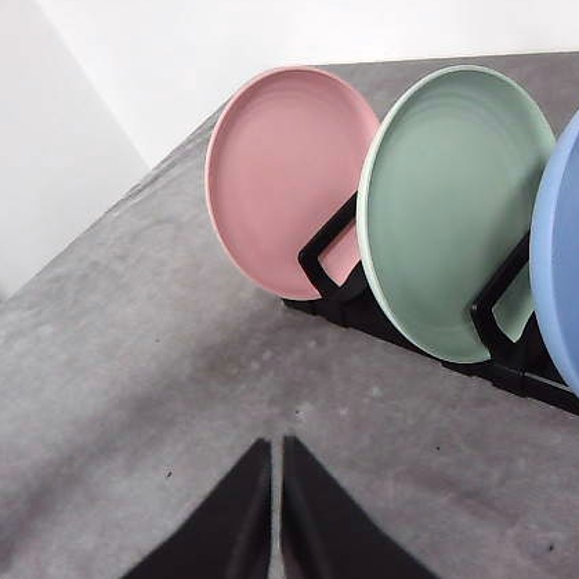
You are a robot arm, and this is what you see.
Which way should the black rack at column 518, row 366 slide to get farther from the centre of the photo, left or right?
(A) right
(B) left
(A)
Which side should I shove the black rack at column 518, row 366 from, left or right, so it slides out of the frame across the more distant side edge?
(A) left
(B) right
(B)
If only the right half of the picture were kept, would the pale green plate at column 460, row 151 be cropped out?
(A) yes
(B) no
(B)
